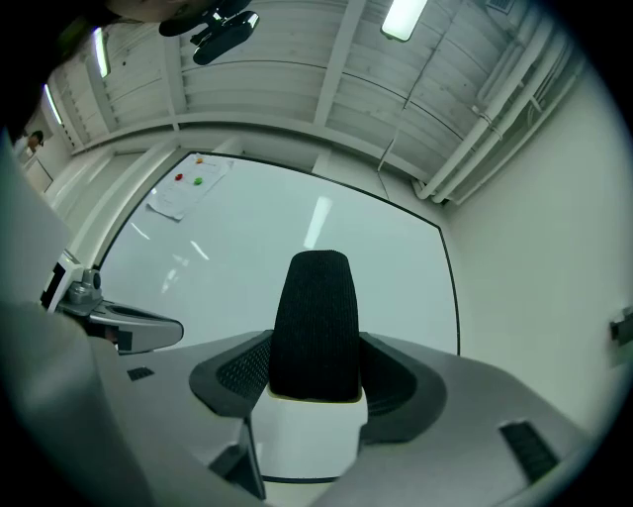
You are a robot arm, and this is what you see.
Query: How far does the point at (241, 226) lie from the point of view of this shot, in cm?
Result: 36.1 centimeters.
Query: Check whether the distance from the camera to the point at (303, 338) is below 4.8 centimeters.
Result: No.
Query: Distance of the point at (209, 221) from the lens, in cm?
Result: 34.5 centimeters.
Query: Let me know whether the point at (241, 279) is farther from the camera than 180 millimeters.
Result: Yes.
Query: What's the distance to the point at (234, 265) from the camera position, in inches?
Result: 12.3 inches.
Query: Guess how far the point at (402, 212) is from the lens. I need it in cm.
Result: 55.2 centimeters.
